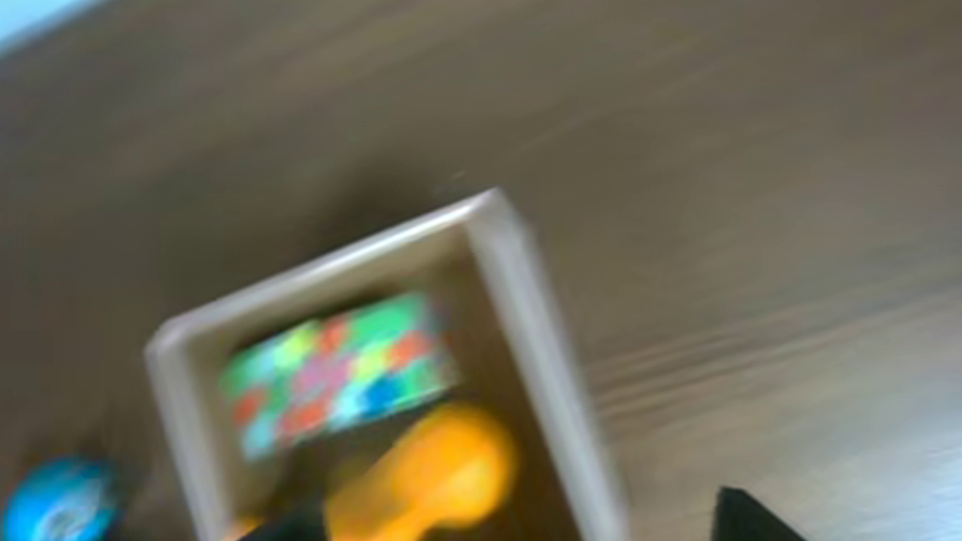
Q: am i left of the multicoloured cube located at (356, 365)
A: no
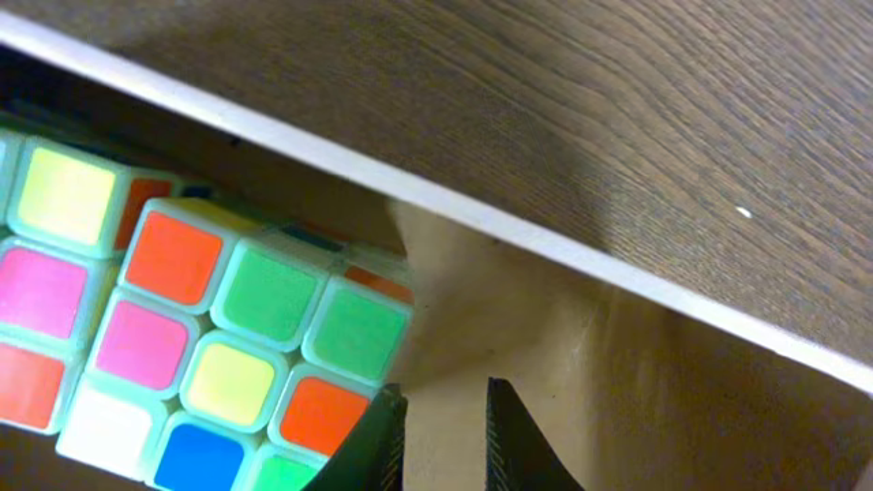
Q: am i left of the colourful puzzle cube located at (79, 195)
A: no
